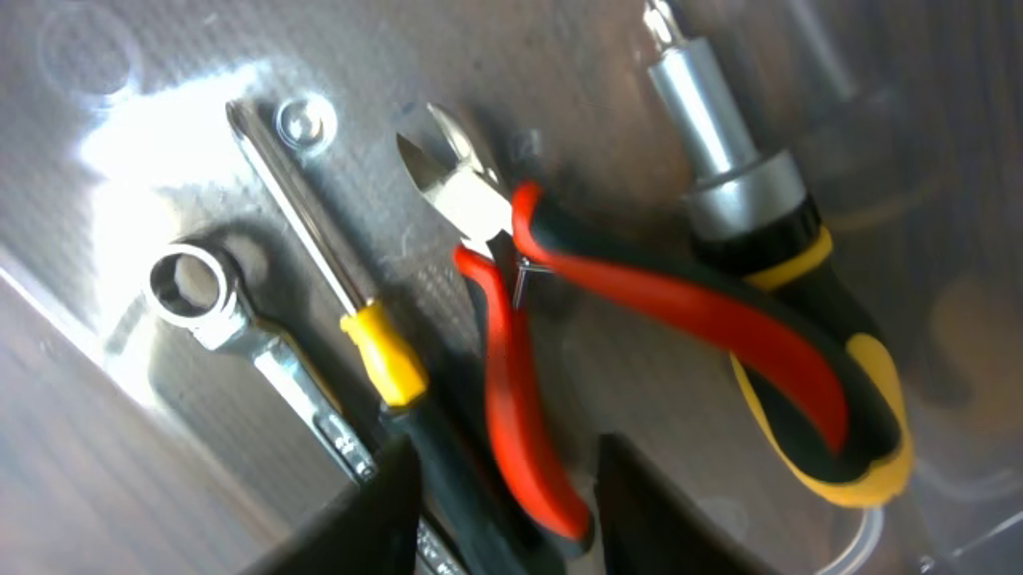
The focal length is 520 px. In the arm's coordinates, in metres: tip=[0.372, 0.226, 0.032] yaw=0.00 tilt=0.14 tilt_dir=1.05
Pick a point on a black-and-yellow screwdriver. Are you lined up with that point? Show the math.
Black-and-yellow screwdriver: at (761, 238)
Where the gripper would land: (497, 388)
Gap right in the image ~ 0.053 m
Gap up in the image ~ 0.039 m
Image right, in the arm's axes = (cos(yaw), sin(yaw)) = (cos(0.00), sin(0.00)) = (1.000, 0.000)
Image up, in the arm's axes = (-sin(yaw), cos(yaw)) = (0.000, 1.000)
Move = gap right * image right + gap up * image up = 0.053 * (1.000, 0.000) + 0.039 * (0.000, 1.000) = (0.053, 0.039) m
New position = tip + move = (0.372, 0.226) + (0.053, 0.039) = (0.425, 0.265) m
Length of the move = sqrt(0.053**2 + 0.039**2) = 0.066 m
Lined up (within 0.02 m)? 0.066 >= 0.02, so no
